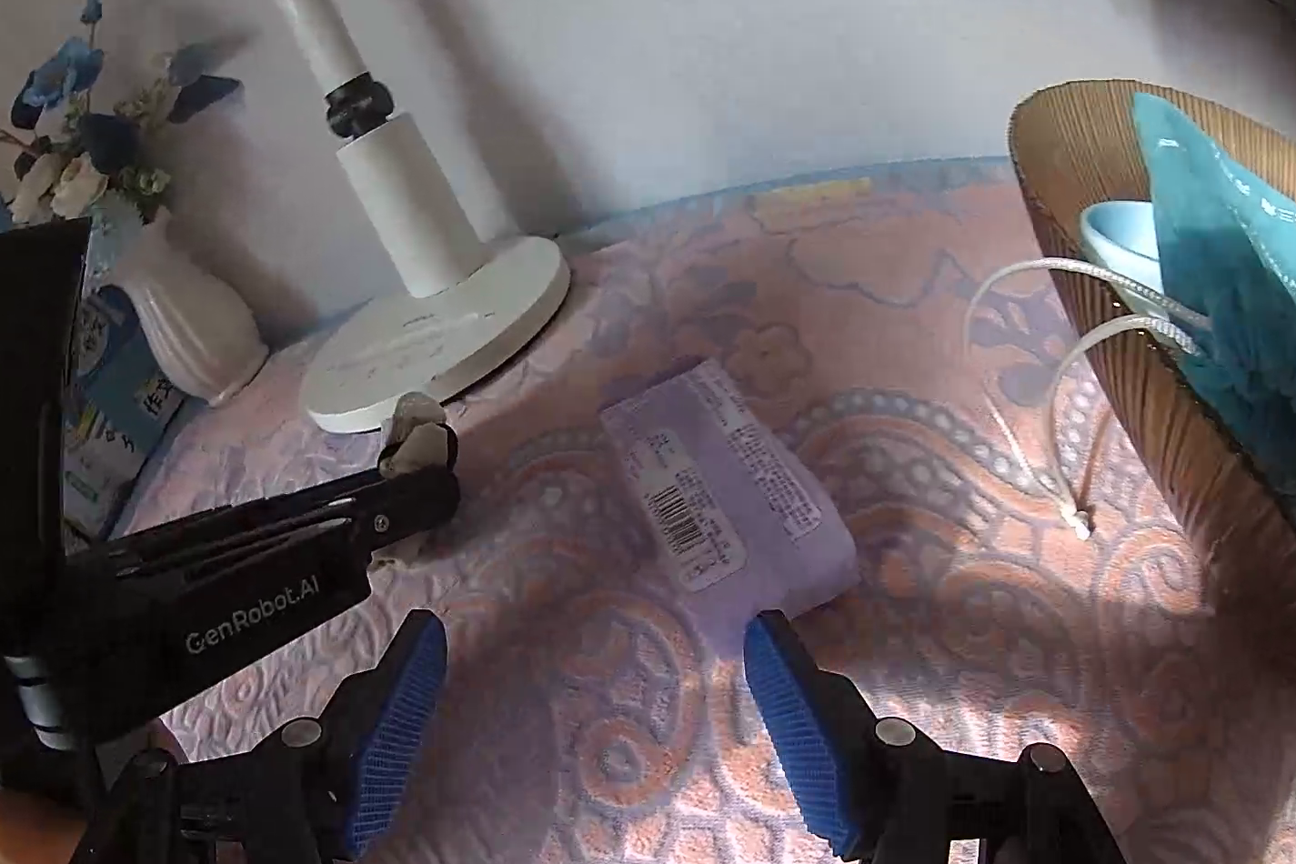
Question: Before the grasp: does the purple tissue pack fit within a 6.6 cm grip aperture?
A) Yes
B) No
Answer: A

